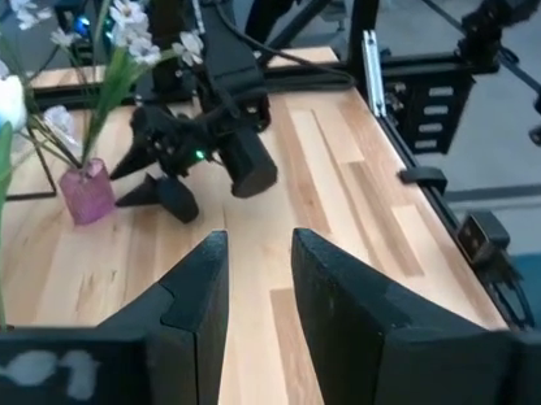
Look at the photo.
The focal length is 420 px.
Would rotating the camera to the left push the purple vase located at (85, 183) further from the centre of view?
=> No.
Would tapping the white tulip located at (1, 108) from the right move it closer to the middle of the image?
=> No.
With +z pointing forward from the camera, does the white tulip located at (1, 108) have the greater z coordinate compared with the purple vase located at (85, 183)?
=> No.
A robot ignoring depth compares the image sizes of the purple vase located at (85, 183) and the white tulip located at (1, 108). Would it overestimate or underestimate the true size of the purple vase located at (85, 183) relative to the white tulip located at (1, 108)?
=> Underestimate.
